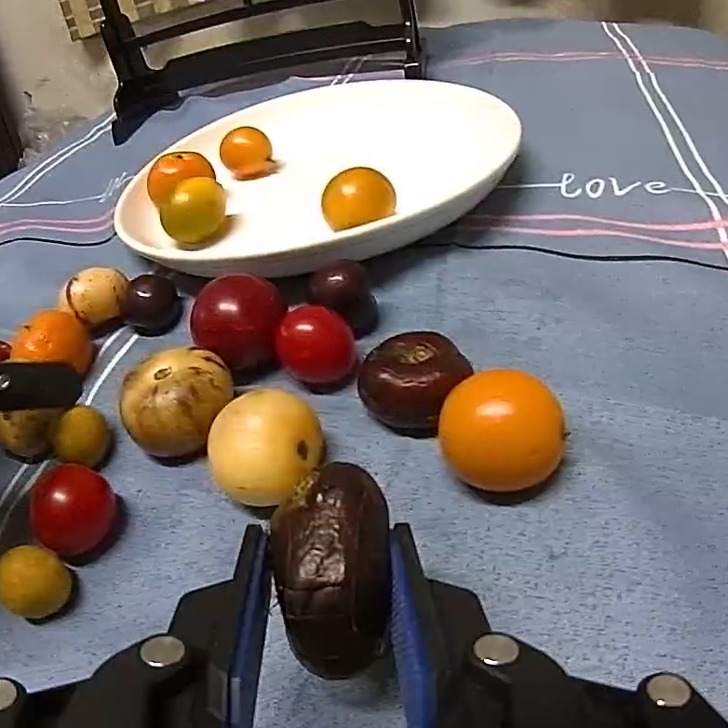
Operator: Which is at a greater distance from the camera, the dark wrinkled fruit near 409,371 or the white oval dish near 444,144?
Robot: white oval dish
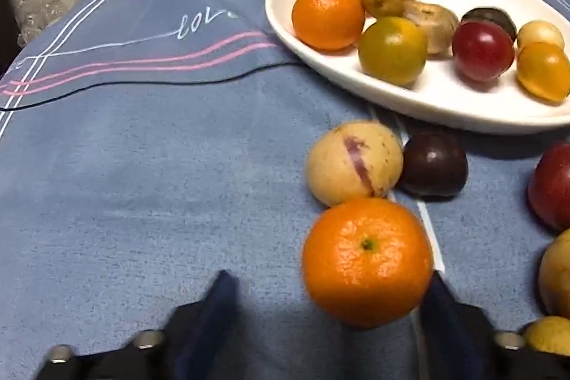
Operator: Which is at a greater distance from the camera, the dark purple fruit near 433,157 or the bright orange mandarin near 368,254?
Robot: dark purple fruit
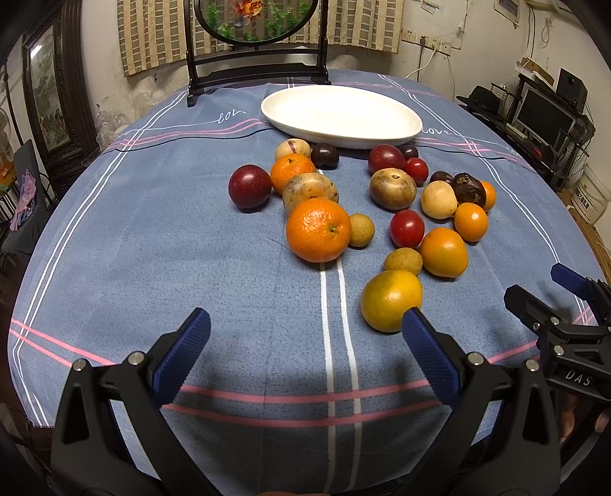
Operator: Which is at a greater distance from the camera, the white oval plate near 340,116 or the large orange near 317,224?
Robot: white oval plate
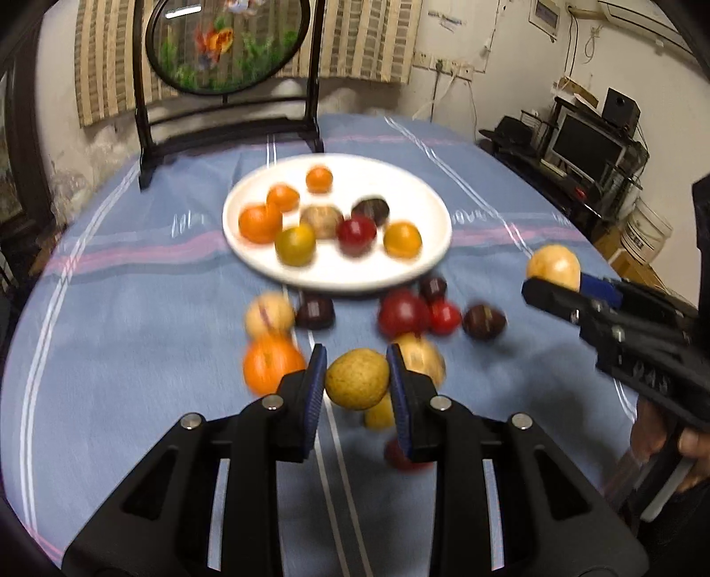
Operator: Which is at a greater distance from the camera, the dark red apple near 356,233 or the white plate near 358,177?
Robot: white plate
